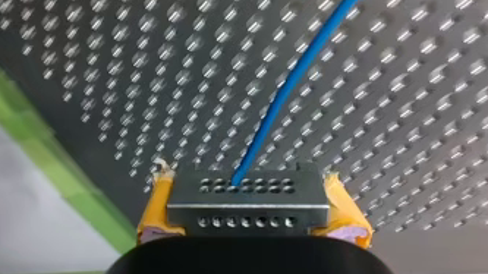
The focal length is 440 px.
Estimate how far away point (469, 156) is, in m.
0.270
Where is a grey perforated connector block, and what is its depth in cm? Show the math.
Pixel: (277, 205)
Edge pixels: (169, 200), (326, 200)
Apparent size = 326 - 169 = 157 px
Real size ~ 4.0 cm
Distance = focal length * real size / apparent size = 440 * 4.0 / 157 = 11.2 cm
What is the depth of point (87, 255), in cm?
47.2
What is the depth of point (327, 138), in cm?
28.7
